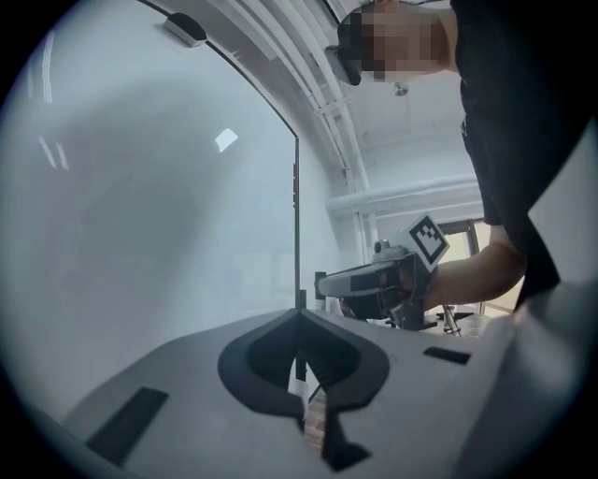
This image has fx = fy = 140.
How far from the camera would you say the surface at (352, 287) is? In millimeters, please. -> 161
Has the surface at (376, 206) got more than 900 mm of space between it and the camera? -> yes
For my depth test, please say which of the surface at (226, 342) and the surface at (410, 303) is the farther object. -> surface at (410, 303)
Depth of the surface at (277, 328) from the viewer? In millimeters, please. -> 78
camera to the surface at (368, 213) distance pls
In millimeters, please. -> 1785
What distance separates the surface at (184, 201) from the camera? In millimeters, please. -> 158
